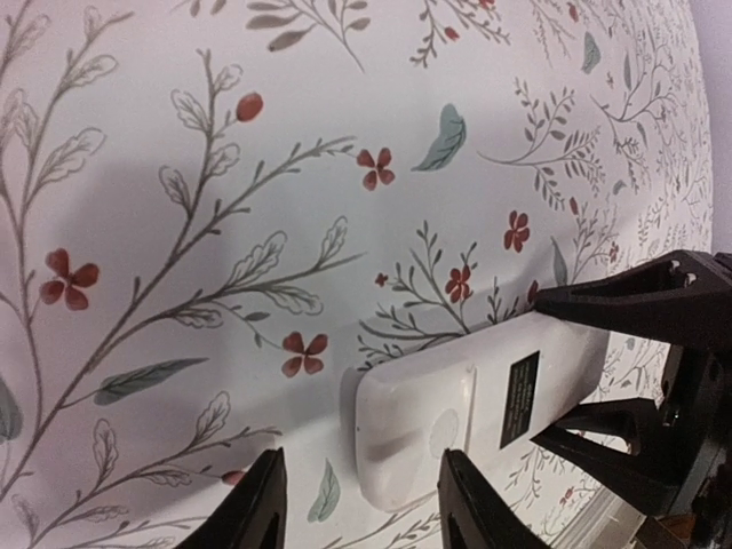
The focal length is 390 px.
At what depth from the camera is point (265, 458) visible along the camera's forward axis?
0.280 feet

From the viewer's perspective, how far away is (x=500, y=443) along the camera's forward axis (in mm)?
129

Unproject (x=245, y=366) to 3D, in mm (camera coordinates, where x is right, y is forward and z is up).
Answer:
(-30, 94, -25)

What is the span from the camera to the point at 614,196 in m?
0.191

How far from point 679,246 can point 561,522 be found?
0.281 meters

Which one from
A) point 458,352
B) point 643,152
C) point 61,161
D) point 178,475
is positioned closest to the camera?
point 61,161

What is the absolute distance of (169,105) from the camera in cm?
7.5

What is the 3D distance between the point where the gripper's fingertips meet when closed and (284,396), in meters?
0.029

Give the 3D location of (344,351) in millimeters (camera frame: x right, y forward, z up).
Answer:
(-5, 109, -24)

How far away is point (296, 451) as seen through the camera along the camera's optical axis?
0.105m

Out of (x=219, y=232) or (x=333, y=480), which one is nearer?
(x=219, y=232)

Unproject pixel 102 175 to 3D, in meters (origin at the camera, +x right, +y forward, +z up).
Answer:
(-0.056, 0.070, 0.020)

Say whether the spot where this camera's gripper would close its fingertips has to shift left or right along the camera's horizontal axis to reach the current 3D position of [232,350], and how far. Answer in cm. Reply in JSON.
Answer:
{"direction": "left", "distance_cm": 3.3}

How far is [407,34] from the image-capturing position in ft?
0.343

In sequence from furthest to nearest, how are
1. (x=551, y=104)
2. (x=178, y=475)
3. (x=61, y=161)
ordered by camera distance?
1. (x=551, y=104)
2. (x=178, y=475)
3. (x=61, y=161)

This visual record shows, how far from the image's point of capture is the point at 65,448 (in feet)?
0.230

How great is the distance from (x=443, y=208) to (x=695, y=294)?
9.6 cm

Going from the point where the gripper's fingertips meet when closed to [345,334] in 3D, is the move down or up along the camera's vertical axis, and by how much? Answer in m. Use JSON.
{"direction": "up", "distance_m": 0.034}

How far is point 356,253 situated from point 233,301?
3.6 cm

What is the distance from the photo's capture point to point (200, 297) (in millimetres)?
86

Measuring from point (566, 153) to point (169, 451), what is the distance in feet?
0.619

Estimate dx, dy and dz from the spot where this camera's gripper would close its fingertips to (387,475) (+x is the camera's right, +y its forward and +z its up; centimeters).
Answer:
(0.7, 1.0, -0.8)

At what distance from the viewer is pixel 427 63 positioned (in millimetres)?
110

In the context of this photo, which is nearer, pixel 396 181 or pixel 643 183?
pixel 396 181

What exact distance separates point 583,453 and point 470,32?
168mm

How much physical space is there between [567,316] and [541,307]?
0.011m

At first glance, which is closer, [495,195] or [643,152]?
[495,195]
